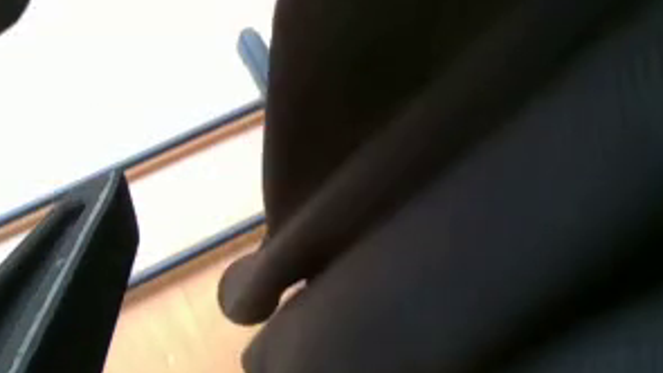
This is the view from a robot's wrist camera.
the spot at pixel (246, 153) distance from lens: 112 cm
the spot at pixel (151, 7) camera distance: 118 cm
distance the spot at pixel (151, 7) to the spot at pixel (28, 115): 26 cm
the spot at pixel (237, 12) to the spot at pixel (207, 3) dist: 5 cm
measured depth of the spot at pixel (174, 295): 104 cm
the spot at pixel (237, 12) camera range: 119 cm
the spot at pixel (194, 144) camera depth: 111 cm
